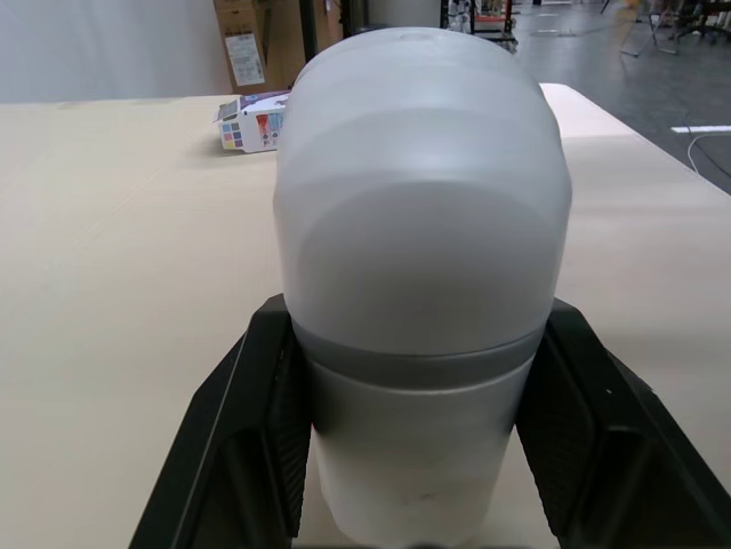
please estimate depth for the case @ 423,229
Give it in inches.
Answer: 2.2 inches
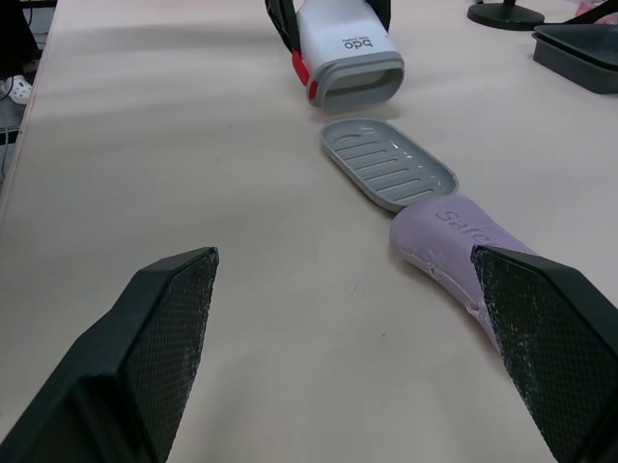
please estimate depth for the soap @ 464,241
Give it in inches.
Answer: 6.4 inches
